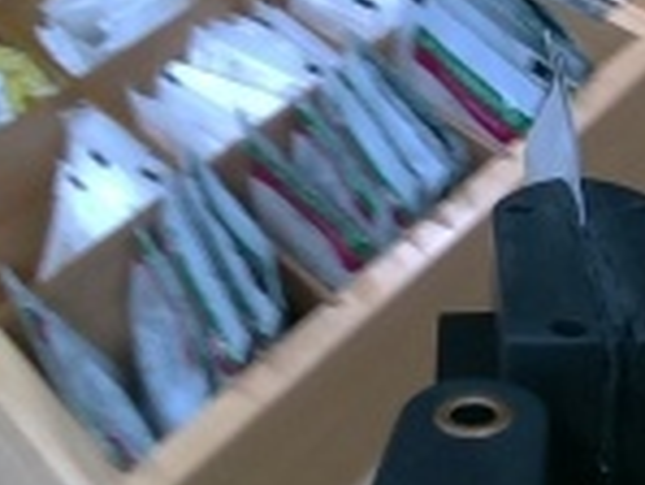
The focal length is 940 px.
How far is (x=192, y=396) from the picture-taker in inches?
10.29

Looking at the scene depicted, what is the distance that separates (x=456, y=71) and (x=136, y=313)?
0.410ft

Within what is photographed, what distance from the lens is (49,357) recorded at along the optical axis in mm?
272

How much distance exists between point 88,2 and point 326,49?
118 mm

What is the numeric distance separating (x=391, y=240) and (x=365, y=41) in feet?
0.24

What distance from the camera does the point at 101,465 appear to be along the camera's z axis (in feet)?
0.81

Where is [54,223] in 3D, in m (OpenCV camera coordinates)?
(-0.089, -0.007, 0.343)

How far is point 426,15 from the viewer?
30.8 centimetres

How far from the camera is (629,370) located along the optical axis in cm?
7.6

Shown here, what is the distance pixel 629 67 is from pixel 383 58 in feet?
0.28

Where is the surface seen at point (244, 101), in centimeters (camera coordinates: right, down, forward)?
(-2.4, -4.7, 32.2)

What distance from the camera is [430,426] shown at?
0.231 ft

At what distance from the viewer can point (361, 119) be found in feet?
0.95

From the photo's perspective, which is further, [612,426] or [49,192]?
[49,192]

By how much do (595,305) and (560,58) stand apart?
0.21 meters

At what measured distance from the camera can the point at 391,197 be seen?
0.27 meters

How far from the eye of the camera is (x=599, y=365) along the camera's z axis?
7.7 centimetres

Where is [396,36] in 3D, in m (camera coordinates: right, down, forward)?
(0.026, -0.071, 0.325)

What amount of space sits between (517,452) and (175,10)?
341mm
